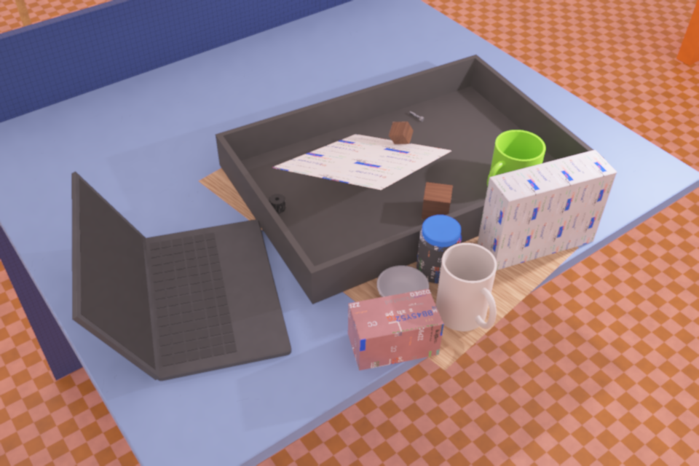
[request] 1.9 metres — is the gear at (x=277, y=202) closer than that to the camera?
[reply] yep
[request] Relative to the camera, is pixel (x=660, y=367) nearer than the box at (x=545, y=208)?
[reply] nope
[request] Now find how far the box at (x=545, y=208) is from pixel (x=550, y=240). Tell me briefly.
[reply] ~0.09 metres
